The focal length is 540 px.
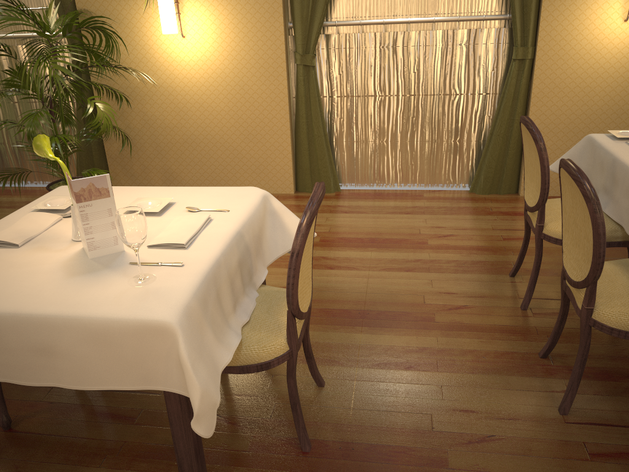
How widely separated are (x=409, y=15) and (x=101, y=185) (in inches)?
125

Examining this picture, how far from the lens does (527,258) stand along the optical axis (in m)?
3.34

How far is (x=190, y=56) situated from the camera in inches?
169

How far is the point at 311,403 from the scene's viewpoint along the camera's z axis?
87.8 inches

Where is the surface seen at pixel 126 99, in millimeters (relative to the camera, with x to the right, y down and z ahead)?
(-1487, -1083, 4315)

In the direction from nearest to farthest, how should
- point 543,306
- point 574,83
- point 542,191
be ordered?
point 542,191, point 543,306, point 574,83

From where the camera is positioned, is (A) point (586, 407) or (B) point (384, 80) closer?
(A) point (586, 407)

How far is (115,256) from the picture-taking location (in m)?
1.82

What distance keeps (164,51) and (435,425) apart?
3530 mm

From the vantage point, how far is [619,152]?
268cm

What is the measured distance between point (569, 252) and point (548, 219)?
2.04 ft

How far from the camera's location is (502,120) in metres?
4.16

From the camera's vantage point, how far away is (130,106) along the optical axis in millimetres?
4339

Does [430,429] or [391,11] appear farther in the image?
[391,11]

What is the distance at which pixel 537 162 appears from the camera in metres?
2.57

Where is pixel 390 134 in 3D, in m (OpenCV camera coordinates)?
(0.63, -0.84, 4.49)

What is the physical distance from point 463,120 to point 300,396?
9.56ft

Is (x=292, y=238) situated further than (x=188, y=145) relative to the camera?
No

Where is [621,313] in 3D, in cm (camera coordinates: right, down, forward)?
(108, 27, 191)

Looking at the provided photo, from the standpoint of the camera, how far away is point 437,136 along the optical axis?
175 inches

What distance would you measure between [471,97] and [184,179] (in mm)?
2481

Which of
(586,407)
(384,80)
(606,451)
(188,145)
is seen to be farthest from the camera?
(188,145)

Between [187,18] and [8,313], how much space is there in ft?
10.7
